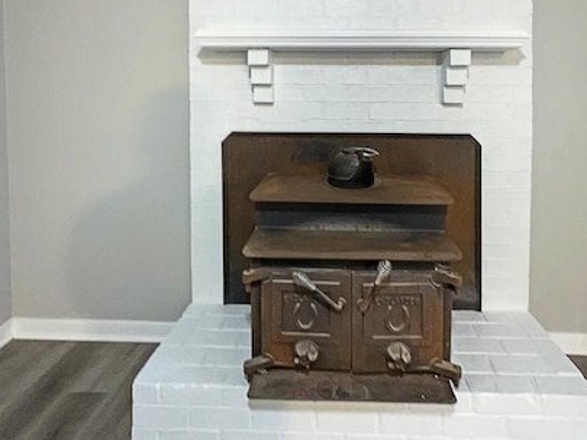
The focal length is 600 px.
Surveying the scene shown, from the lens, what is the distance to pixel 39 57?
2.96 metres

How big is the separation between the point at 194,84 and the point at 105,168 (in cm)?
63

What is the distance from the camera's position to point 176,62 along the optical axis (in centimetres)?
289

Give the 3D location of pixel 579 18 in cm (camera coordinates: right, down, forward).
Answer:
(134, -95, 266)

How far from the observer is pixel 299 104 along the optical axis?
110 inches

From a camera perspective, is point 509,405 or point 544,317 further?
point 544,317

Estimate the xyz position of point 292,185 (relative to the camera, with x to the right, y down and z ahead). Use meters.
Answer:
(0.00, -0.14, 2.43)

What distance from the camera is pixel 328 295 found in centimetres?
206

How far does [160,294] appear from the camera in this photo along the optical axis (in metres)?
3.10

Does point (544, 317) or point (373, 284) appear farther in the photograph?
point (544, 317)

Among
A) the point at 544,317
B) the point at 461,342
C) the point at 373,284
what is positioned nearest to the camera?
the point at 373,284

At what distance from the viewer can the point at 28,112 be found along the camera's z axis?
3.02 m

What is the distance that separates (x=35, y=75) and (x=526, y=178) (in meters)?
2.43

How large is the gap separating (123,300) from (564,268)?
2.19m

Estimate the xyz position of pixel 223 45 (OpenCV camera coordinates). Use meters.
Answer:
(-0.31, -0.78, 2.62)

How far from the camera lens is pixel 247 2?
8.90 ft

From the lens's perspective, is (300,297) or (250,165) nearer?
(300,297)

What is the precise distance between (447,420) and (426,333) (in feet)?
1.00

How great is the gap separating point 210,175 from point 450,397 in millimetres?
1488

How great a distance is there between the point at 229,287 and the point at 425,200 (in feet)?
3.70

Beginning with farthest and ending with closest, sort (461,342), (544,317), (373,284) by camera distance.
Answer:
(544,317)
(461,342)
(373,284)

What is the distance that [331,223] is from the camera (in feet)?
7.78

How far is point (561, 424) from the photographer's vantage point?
6.70ft
